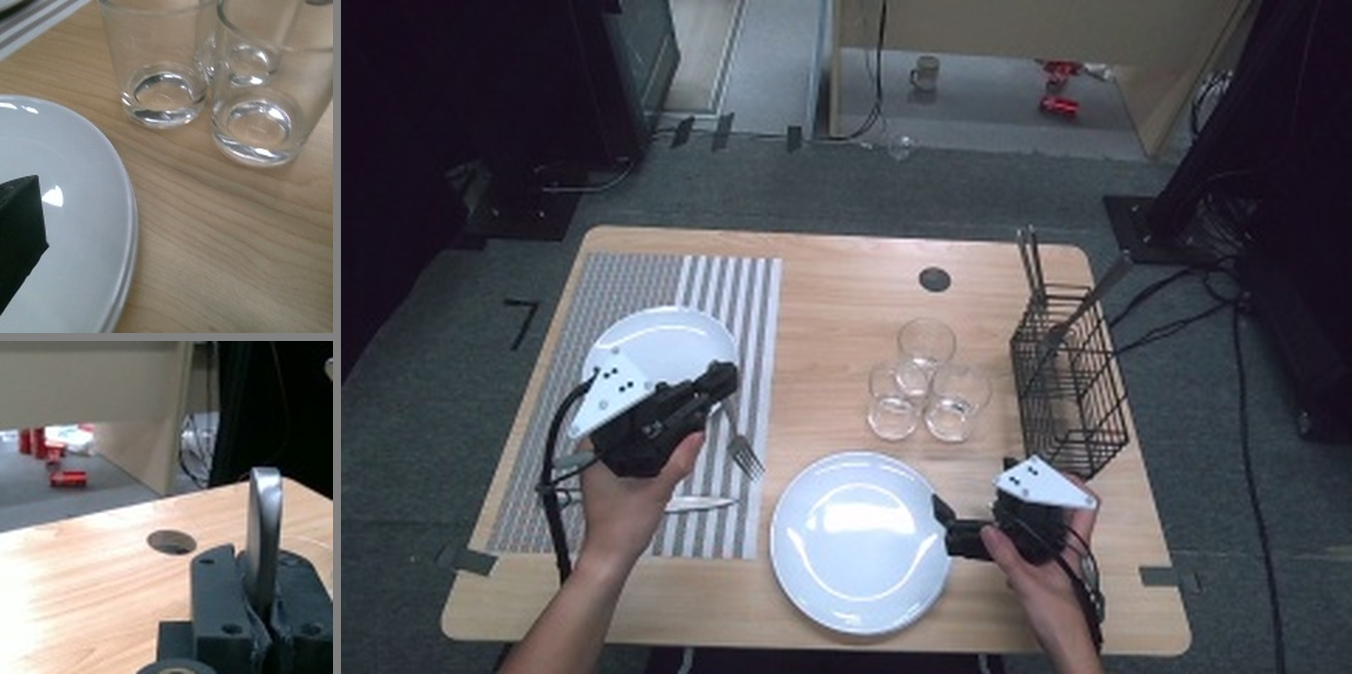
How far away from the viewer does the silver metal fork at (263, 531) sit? Depth: 0.09m.
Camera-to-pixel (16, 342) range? 1.63m.
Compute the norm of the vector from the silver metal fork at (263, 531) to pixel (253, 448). Roughly 1.66m.
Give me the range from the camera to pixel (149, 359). It's roughly 1.93m from the lens.
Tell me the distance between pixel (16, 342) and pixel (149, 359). They're about 0.48m apart.
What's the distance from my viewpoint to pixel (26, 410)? Around 1.74m.
